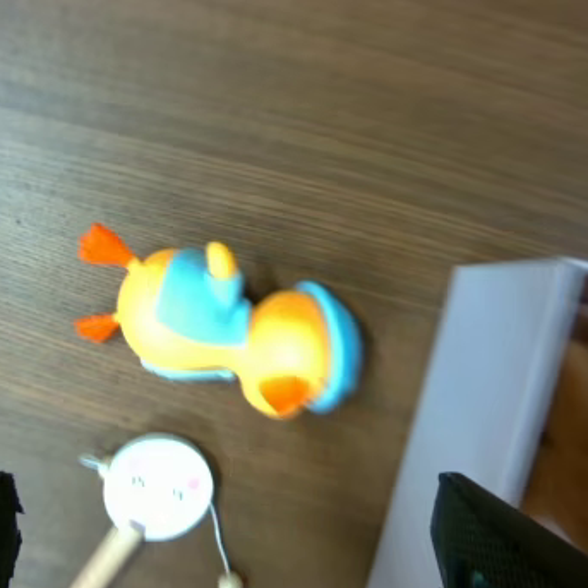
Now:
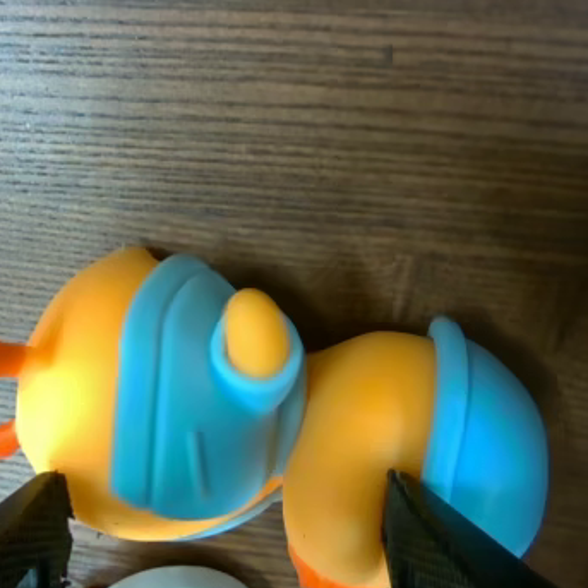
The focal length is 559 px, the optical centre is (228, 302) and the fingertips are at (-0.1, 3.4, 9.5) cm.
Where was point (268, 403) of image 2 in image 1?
[225, 296]
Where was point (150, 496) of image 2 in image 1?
[172, 321]
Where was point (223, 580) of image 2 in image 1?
[192, 443]
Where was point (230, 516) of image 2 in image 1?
[209, 353]
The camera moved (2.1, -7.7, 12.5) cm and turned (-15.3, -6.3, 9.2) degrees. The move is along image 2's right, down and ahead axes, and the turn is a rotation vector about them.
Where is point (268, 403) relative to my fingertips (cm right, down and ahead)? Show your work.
In image 1: (225, 296)
Lens distortion: small
Without the rotation = (225, 296) rotated by (15.3, 6.3, -9.2) degrees = (275, 138)
Disparity in y = 138 - 403 = -265 px
Pixels from centre = 138 - 302 = -164 px
Depth = (focal length * move down - pixels from centre * move ahead) / disparity = (559 * (-7.7) - (-164) * 12.5) / (-265) = (-4304.3 - (-2050)) / (-265) = -2254.3 / (-265) = 8.5 cm
Right of the camera = (x - centre x) * depth / focal length = (268 - 228) * 8.5 / 559 = 0.6 cm
Down from the camera = (y - centre y) * depth / focal length = (403 - 302) * 8.5 / 559 = 1.5 cm
From the fingertips = (right, down, depth) - fingertips = (0.6, 1.5, 8.5) - (-0.1, 3.4, 9.5) = (0.7, -1.9, -1.0) cm
If I closed now, would that point be between the fingertips? no
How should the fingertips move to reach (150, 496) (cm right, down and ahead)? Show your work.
In image 1: (172, 321)
Lens distortion: small
Without the rotation = (172, 321) rotated by (15.3, 6.3, -9.2) degrees = (225, 174)
Disparity in y = 174 - 496 = -322 px
Pixels from centre = 174 - 302 = -128 px
Depth = (focal length * move down - pixels from centre * move ahead) / disparity = (559 * (-7.7) - (-128) * 12.5) / (-322) = (-4304.3 - (-1600)) / (-322) = -2704.3 / (-322) = 8.4 cm
Right of the camera = (x - centre x) * depth / focal length = (150 - 228) * 8.4 / 559 = -1.2 cm
Down from the camera = (y - centre y) * depth / focal length = (496 - 302) * 8.4 / 559 = 2.9 cm
From the fingertips = (right, down, depth) - fingertips = (-1.2, 2.9, 8.4) - (-0.1, 3.4, 9.5) = (-1.1, -0.5, -1.1) cm
If I closed now, would that point be between the fingertips? yes
